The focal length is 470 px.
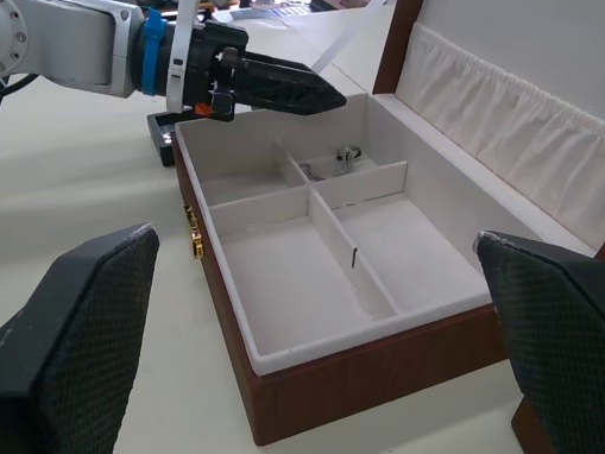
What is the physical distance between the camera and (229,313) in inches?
8.72

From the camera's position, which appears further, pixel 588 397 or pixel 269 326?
pixel 269 326

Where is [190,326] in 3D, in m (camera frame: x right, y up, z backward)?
(-0.066, -0.058, -0.270)

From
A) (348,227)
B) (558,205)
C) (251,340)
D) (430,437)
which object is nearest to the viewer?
(251,340)

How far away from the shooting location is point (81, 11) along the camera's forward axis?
270mm

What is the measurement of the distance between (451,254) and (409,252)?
27 mm

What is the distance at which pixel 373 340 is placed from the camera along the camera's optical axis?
0.667 ft

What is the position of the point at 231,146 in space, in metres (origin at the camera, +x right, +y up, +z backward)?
(-0.057, 0.064, -0.366)

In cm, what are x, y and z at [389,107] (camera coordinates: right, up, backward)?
(6.9, 9.5, -36.8)

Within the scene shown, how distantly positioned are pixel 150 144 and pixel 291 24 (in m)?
0.403

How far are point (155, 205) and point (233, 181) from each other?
6.5cm

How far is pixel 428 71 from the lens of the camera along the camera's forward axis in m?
0.353

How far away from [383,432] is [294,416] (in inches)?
1.81

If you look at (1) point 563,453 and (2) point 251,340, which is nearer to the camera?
(1) point 563,453

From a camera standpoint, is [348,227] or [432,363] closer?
[432,363]

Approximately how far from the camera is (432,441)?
8.75 inches

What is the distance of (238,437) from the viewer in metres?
0.222

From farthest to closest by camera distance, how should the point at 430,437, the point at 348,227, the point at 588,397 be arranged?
1. the point at 348,227
2. the point at 430,437
3. the point at 588,397

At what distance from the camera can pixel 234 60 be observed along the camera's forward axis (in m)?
0.292

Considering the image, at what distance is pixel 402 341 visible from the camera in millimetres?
206

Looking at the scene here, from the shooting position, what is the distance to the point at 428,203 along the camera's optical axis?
334 millimetres

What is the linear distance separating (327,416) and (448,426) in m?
0.059

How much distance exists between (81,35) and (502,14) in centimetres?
26.5
